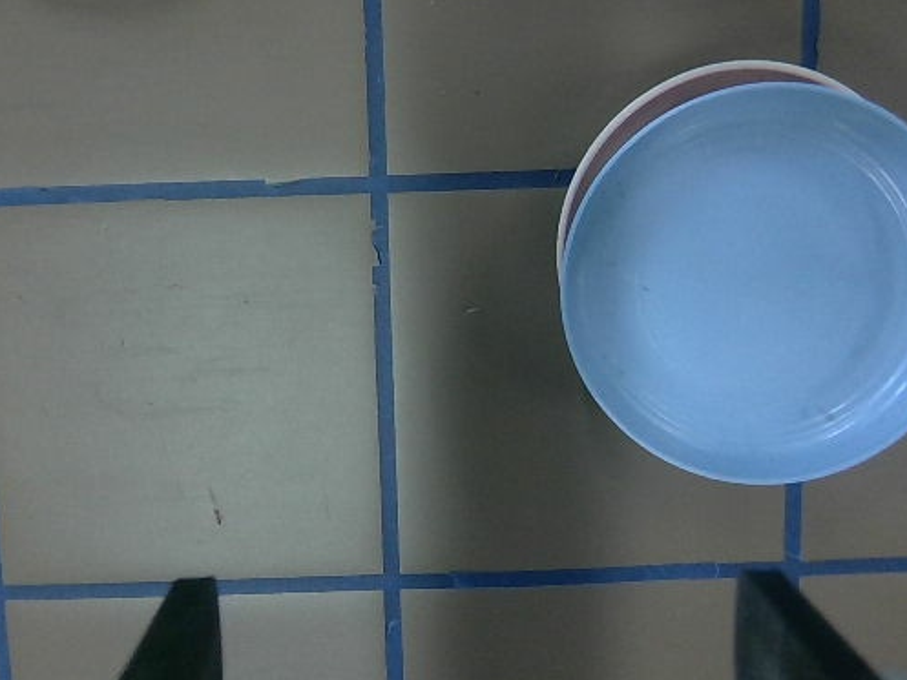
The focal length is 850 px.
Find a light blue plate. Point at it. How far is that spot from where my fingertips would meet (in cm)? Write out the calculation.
Where the fingertips would meet: at (471, 592), depth: about 16.0 cm
Light blue plate: at (763, 248), depth: about 47.1 cm
Forward = object depth - fingertip depth = 47.1 - 16.0 = 31.1 cm
Right of the fingertips: about 18.7 cm
Down from the fingertips: about -8.0 cm
Straight-line distance = sqrt(forward^2 + right^2 + down^2) = sqrt(31.1^2 + 18.7^2 + (-8.0)^2) = 37.2 cm
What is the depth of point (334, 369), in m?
0.490
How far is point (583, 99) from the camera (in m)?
0.469
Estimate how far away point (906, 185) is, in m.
0.446
